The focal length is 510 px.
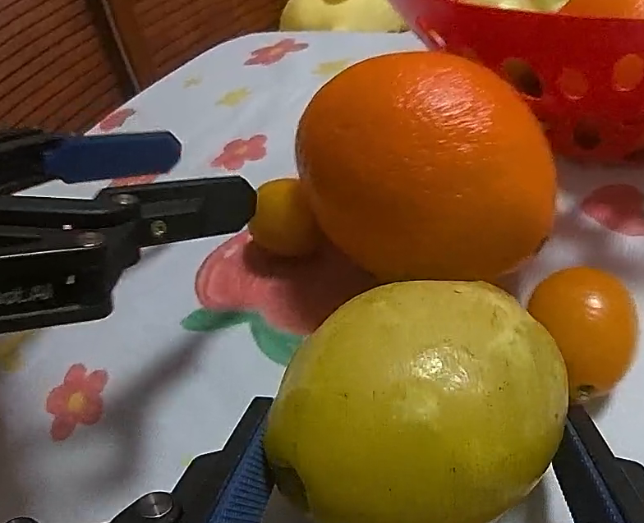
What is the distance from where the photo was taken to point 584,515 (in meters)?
0.080

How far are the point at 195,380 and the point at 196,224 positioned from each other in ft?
0.199

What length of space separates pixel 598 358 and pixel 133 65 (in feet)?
2.846

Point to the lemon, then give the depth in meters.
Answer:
[419, 412], 0.087 meters

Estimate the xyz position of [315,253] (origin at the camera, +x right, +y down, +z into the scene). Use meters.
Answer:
(-0.003, -0.003, 0.213)

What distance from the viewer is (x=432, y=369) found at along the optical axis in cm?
9.1

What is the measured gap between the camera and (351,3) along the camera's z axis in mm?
932

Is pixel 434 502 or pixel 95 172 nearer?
pixel 434 502

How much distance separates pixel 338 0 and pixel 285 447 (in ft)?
3.284

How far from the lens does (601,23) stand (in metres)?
0.122

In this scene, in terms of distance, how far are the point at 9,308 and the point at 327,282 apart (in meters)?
0.124

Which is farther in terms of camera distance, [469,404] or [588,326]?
[588,326]

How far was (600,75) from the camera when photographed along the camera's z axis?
0.143 metres

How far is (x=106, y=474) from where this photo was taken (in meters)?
0.159

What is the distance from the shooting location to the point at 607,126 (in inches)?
6.88

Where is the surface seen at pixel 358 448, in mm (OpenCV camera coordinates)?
(6, 34, 88)

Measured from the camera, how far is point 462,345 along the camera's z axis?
94 mm

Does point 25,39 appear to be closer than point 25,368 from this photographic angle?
No
